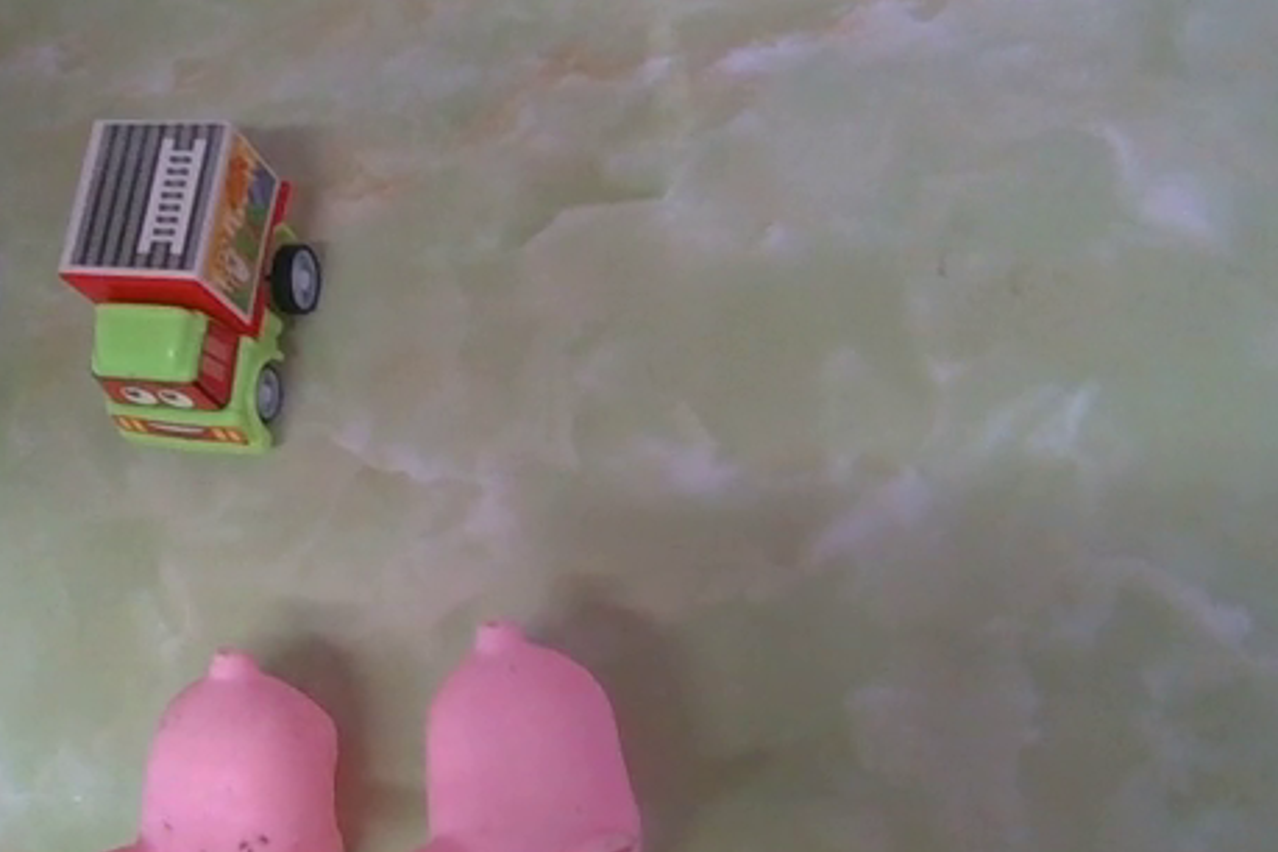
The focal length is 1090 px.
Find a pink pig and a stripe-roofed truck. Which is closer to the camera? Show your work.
Pink pig: at (533, 845), depth ≈ 15.1 cm
Stripe-roofed truck: at (185, 257), depth ≈ 17.3 cm
Comparison: 15.1 < 17.3
Closer: pink pig
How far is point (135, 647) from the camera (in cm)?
20.0
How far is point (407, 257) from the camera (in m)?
0.205
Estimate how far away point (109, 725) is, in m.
0.197
